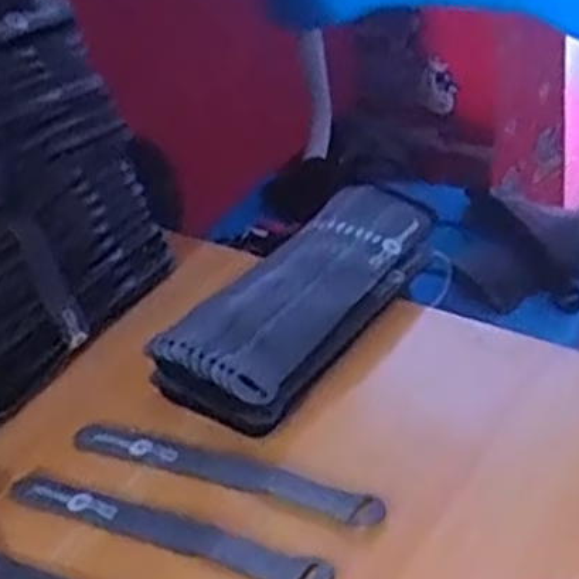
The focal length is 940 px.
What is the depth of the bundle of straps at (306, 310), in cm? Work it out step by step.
Endpoints: (187, 407), (398, 196)
Physical size ~ 19.1 cm
Apparent size = sqrt((398 - 187)**2 + (407 - 196)**2) = 298 px
Distance from the camera = focal length * physical size / apparent size = 940 * 19.1 / 298 = 60.2 cm
